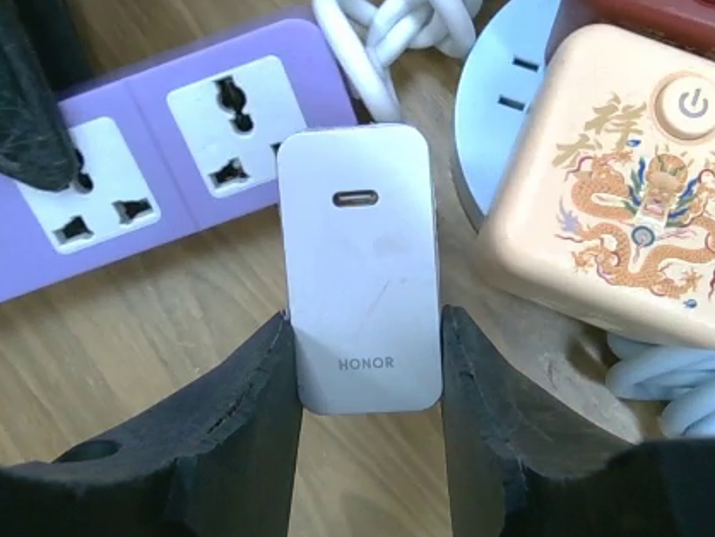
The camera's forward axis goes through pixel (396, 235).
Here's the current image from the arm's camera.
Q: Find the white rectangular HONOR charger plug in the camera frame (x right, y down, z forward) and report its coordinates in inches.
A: (-0.3, -0.3, 5.1)
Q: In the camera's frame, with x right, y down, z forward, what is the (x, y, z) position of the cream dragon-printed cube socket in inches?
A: (1.8, -0.2, 5.1)
